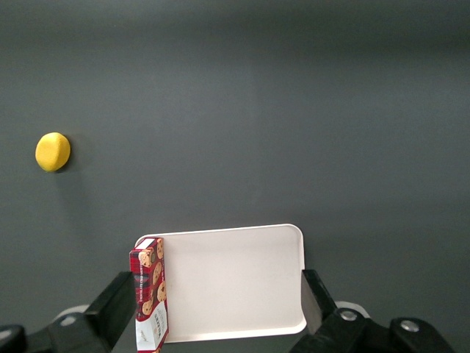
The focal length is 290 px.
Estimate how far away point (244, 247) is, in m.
0.637
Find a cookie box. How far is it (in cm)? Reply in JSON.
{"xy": [150, 294], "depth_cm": 57.9}
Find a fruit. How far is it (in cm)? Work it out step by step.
Position in the image: (53, 151)
Opposite edges: (52, 132), (52, 171)
Apparent span = 171 − 132 = 39 px
Actual span ≈ 8.2 cm
Depth = focal length × actual span / apparent span = 290 × 8.2 / 39 = 61.0 cm
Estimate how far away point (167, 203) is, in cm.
63.3
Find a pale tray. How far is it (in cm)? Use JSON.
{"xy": [235, 279], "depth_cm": 64.6}
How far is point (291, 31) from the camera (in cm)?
58.5
